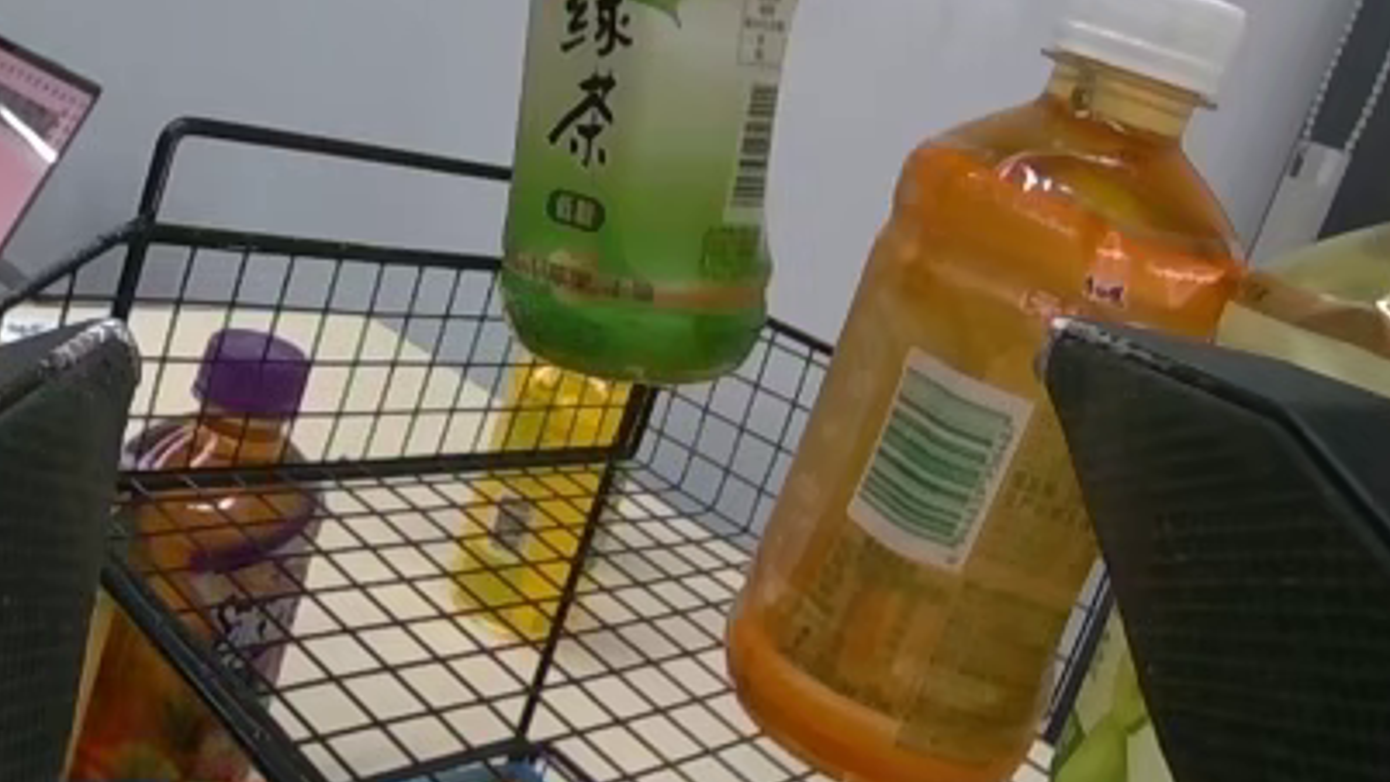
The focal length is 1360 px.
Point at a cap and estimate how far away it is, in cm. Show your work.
Position in the image: (1128, 22)
Edge pixels: (1070, 2), (1231, 54)
Size in the image = sqrt((1231 - 1070)**2 + (54 - 2)**2) = 169 px
Actual size ~ 2.6 cm
Distance from the camera = focal length * actual size / size in the image = 1360 * 2.6 / 169 = 20.9 cm
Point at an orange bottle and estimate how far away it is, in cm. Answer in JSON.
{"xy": [921, 569], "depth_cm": 23.5}
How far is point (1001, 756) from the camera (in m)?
0.241
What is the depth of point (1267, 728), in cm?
7.6
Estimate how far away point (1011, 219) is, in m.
0.223
